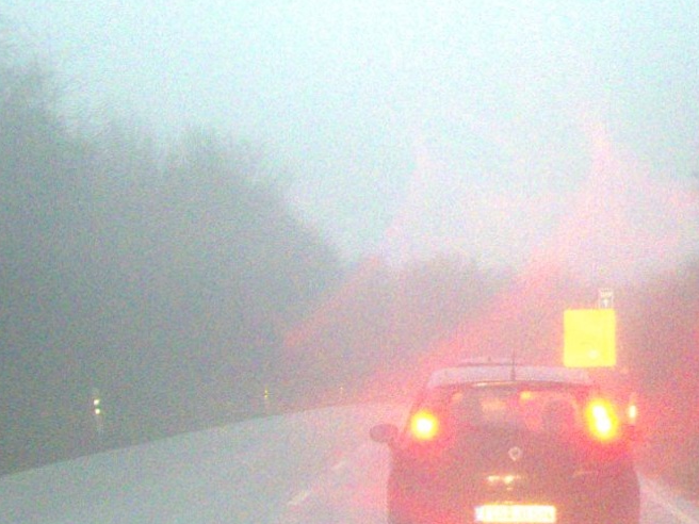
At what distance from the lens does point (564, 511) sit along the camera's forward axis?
22814 millimetres

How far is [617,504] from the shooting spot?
22.8m

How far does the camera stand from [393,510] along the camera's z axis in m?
22.8

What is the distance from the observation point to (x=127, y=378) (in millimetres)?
63147

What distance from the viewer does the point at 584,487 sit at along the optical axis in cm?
2279

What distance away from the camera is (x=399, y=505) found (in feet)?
75.0

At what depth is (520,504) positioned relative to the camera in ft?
74.8

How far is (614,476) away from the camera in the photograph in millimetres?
22892
